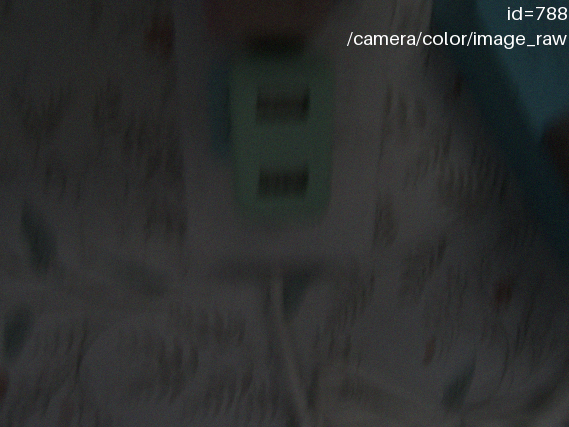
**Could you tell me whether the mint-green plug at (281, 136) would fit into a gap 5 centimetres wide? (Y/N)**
Y

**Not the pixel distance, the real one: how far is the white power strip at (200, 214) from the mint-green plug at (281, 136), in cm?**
6.6

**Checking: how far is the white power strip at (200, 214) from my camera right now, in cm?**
13.5

